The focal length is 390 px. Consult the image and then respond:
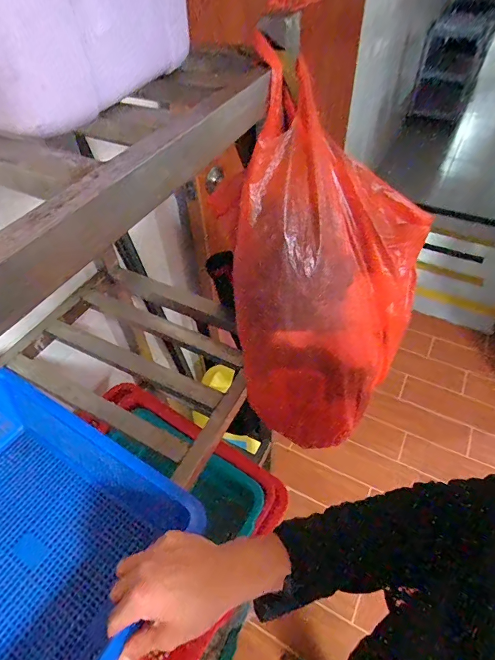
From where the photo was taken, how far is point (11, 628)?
465 mm

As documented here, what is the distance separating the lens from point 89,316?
100.4 centimetres

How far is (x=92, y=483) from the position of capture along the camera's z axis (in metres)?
0.567

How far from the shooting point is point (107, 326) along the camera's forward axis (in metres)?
1.023

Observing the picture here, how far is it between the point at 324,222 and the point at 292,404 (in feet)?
0.922

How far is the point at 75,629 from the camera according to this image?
479mm

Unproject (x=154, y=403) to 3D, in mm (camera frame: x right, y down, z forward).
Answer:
(-156, 124, 657)

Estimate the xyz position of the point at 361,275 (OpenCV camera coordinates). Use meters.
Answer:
(0.151, -0.072, 0.519)

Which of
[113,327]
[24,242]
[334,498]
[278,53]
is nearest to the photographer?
[24,242]

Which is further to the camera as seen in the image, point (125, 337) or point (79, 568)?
point (125, 337)

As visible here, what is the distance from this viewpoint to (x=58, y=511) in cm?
54.8

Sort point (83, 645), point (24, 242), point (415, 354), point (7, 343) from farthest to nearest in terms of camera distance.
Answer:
point (415, 354) → point (7, 343) → point (83, 645) → point (24, 242)

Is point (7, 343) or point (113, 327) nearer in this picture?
point (7, 343)

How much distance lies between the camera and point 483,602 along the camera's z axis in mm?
363

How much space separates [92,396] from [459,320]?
6.932 feet

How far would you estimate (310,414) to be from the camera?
602mm

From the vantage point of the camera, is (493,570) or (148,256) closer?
(493,570)

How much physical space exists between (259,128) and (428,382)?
1.639 meters

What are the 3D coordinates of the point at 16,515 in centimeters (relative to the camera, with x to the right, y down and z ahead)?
(-32.2, 25.9, 54.2)

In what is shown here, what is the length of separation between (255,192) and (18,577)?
568 mm

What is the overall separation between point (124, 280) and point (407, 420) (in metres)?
1.391

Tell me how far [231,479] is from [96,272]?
1.796ft

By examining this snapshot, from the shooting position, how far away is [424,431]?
5.482 ft
